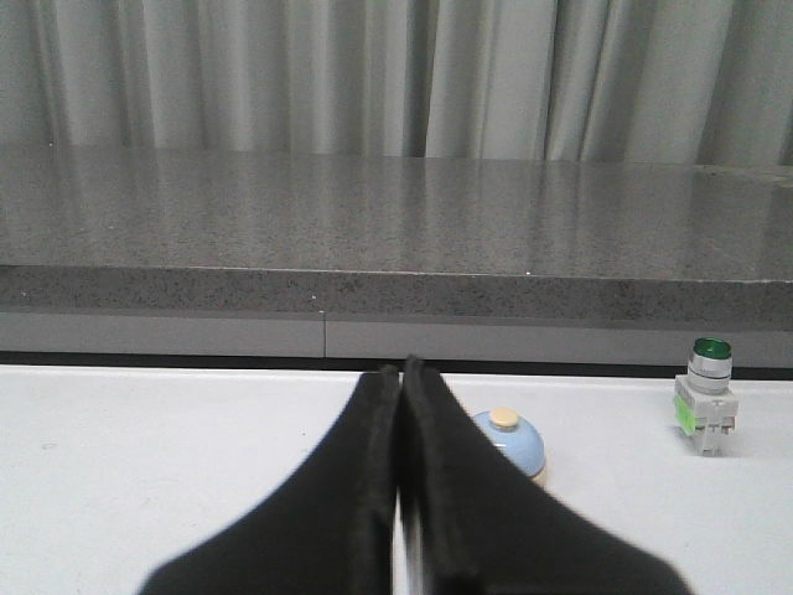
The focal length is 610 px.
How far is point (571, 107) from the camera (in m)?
1.082
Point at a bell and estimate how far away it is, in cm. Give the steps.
Location: (512, 441)
Edges: (489, 410), (544, 465)
Size in pixels = sqrt((544 - 489)^2 + (465 - 410)^2) = 78 px
Physical size: about 5.0 cm
Distance from the camera = focal length * physical size / size in pixels = 610 * 5.0 / 78 = 39.1 cm
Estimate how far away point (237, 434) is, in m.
0.455
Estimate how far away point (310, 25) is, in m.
1.053
